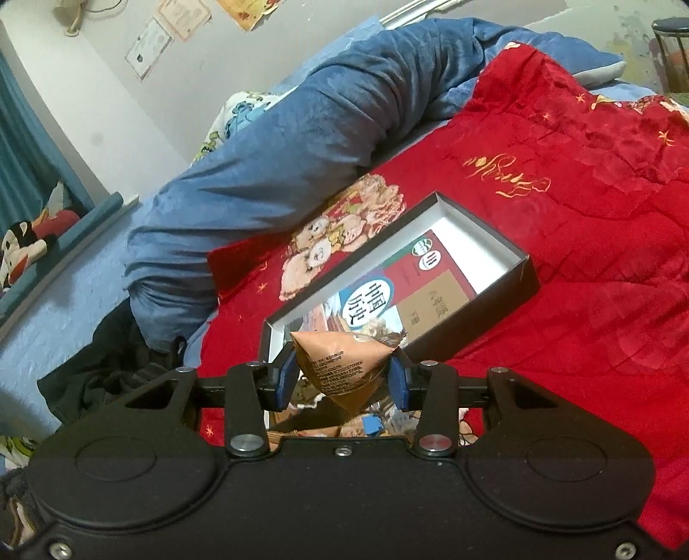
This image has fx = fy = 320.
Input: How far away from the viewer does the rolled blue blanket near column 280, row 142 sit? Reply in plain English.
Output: Close to 666 millimetres.
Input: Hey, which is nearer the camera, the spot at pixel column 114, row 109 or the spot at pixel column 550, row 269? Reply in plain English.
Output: The spot at pixel column 550, row 269, I think.
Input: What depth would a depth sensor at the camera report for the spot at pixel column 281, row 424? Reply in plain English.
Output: Looks like 287 millimetres.
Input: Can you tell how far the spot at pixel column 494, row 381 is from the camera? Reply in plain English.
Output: The spot at pixel column 494, row 381 sits about 78 millimetres away.
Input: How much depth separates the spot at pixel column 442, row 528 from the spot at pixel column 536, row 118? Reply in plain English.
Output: Something like 403 millimetres.
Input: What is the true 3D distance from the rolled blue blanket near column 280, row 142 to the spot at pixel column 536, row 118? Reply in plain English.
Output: Somewhere around 528 millimetres.
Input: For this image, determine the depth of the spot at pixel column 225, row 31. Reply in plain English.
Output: The depth is 990 millimetres.
